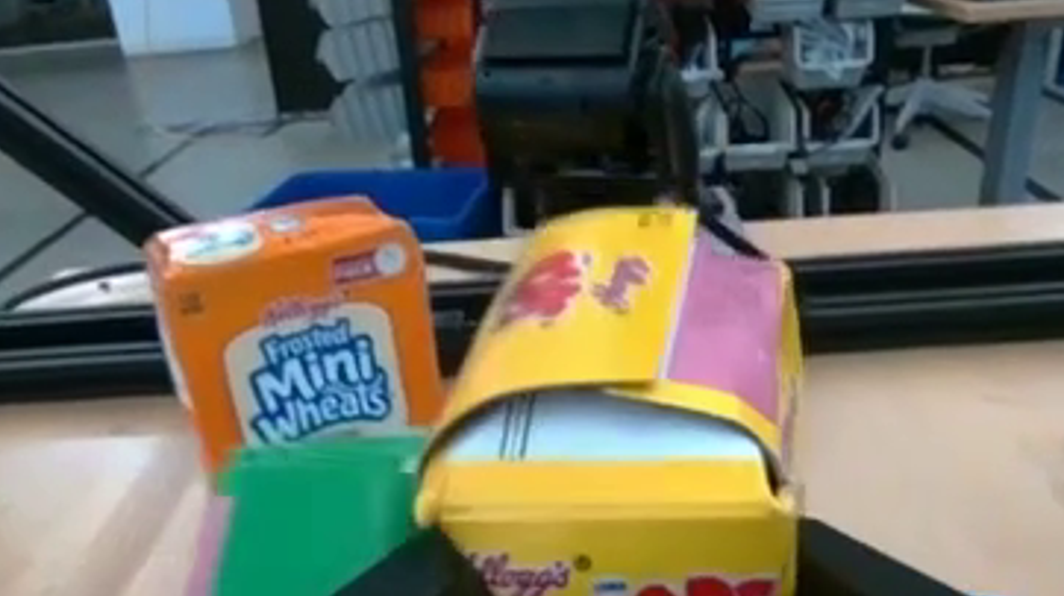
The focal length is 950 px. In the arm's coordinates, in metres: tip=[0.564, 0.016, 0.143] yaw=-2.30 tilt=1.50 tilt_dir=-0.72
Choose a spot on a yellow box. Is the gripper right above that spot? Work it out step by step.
Yellow box: pixel (604, 488)
Spot straight below the gripper: (619, 554)
Offset right in the picture: about -0.002 m
Offset up in the picture: about -0.014 m (measured in the arm's xy plane; from this camera angle, the point appears above the landing spot)
Picture right, in the arm's axes = (cos(yaw), sin(yaw)) = (cos(-2.30), sin(-2.30)) = (-0.666, -0.746)
Picture up, in the arm's axes = (-sin(yaw), cos(yaw)) = (0.746, -0.666)
Move = offset right * picture right + offset up * picture up = -0.002 * (-0.666, -0.746) + (-0.014) * (0.746, -0.666) = (-0.009, 0.011) m
New position = tip + move = (0.564, 0.016) + (-0.009, 0.011) = (0.555, 0.027) m
Distance to move = sqrt((-0.009)^2 + 0.011^2) = 0.014 m
Lined up (within 0.02 m)? 0.014 < 0.02, so yes
